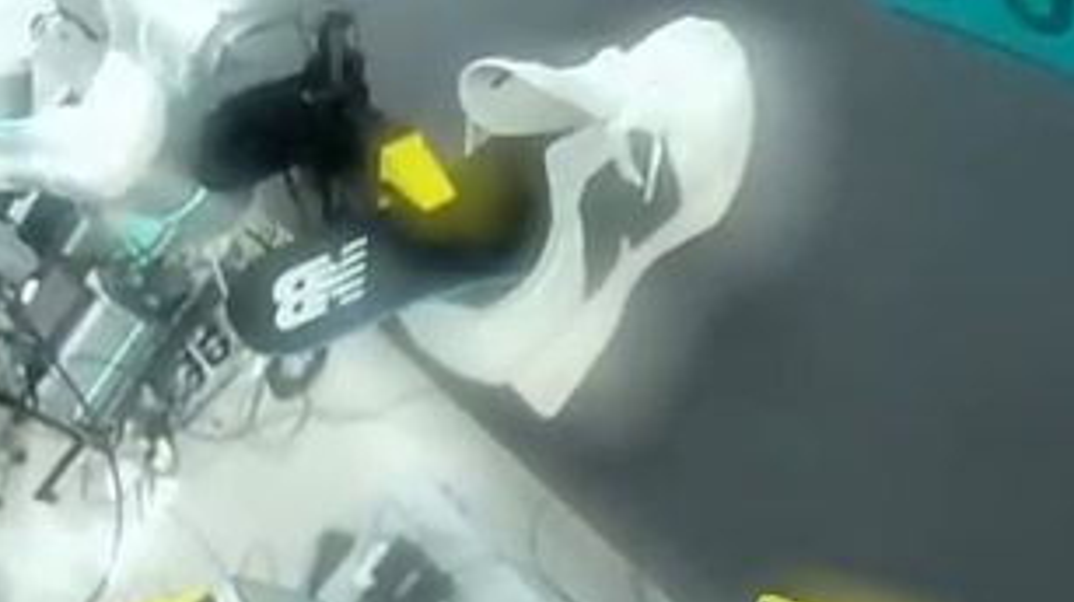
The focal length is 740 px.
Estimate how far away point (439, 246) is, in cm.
35.9
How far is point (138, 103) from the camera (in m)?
0.452
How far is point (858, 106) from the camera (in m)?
0.413
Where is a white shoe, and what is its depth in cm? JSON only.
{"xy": [652, 120], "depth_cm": 39.9}
